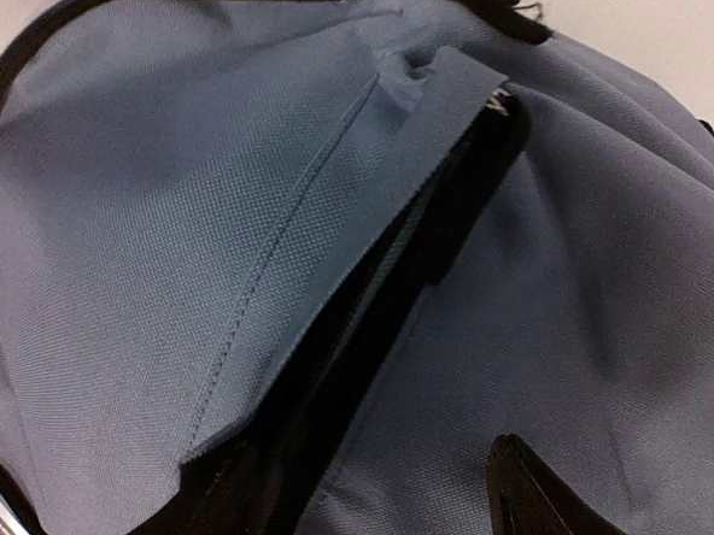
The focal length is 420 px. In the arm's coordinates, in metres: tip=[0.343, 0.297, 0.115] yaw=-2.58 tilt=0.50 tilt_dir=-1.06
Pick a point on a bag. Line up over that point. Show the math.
Bag: at (346, 228)
Where the gripper would land: (386, 454)
Gap right in the image: about -0.010 m
Gap up in the image: about 0.056 m
Image right, in the arm's axes = (cos(yaw), sin(yaw)) = (cos(-2.58), sin(-2.58)) = (-0.846, -0.533)
Image up, in the arm's axes = (-sin(yaw), cos(yaw)) = (0.533, -0.846)
Move = gap right * image right + gap up * image up = -0.010 * (-0.846, -0.533) + 0.056 * (0.533, -0.846) = (0.038, -0.042) m
Target = tip + move = (0.343, 0.297) + (0.038, -0.042) = (0.381, 0.255) m
Distance to move = sqrt(0.038^2 + (-0.042)^2) = 0.057 m
Lined up to begin with (within 0.02 m)? 0.057 >= 0.02, so no
